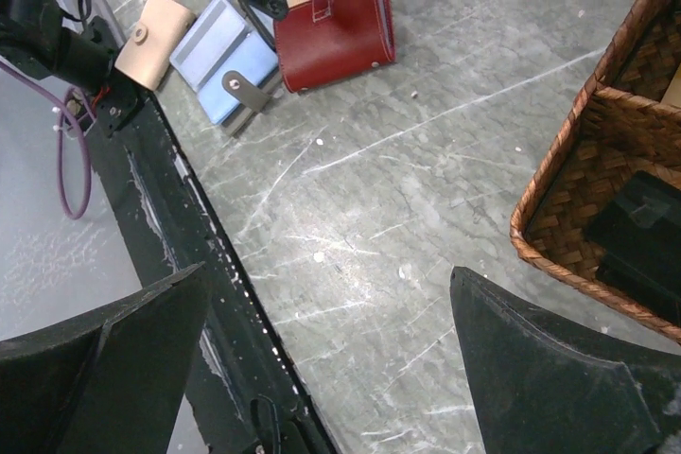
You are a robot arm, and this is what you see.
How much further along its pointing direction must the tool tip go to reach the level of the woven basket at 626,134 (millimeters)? Around 119 millimeters.
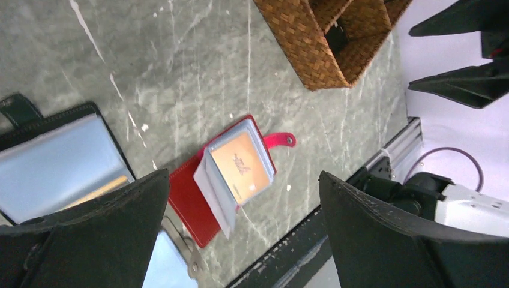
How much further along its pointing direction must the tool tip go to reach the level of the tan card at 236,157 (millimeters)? Around 119 millimeters.
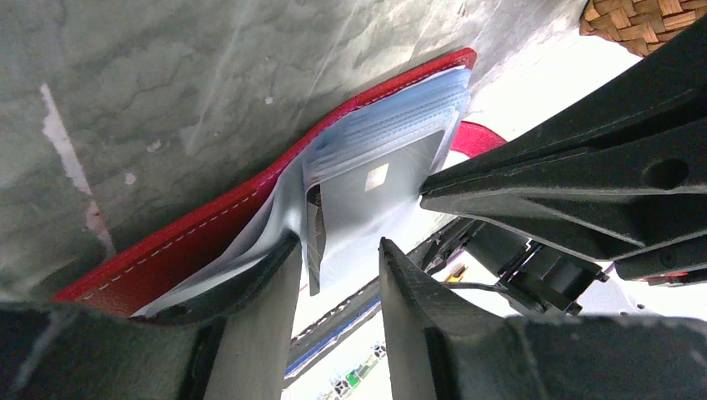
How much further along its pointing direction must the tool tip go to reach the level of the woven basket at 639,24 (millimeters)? Around 119 millimeters.
